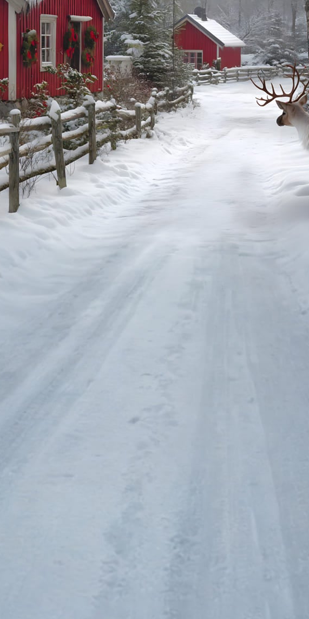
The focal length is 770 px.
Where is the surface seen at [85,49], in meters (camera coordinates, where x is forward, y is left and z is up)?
(22.69, 2.10, 7.94)

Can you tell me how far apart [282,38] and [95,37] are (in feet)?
127

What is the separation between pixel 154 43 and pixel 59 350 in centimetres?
2542

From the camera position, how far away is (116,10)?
32695 millimetres

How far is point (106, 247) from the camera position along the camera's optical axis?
27.6 feet

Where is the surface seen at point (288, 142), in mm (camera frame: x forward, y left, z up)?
(19451, -3468, 4310)

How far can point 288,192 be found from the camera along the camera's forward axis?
11432mm

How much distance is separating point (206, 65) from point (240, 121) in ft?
98.0

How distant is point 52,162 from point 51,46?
36.1ft

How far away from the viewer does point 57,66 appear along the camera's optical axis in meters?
20.2

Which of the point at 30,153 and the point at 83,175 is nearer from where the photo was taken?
the point at 30,153

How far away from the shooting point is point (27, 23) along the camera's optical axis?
1858 cm

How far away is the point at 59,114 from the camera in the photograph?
10940 millimetres

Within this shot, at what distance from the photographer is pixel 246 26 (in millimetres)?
75089

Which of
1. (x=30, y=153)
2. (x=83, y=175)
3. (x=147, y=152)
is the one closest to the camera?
(x=30, y=153)

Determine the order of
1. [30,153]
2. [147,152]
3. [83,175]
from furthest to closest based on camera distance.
[147,152], [83,175], [30,153]

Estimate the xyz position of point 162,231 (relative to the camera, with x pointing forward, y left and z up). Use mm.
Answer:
(9124, -91, 941)

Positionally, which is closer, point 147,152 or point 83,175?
point 83,175

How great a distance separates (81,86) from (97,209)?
7382 millimetres

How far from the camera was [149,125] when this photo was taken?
1939 cm

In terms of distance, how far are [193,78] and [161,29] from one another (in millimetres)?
6781

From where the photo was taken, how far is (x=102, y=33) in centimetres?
2396
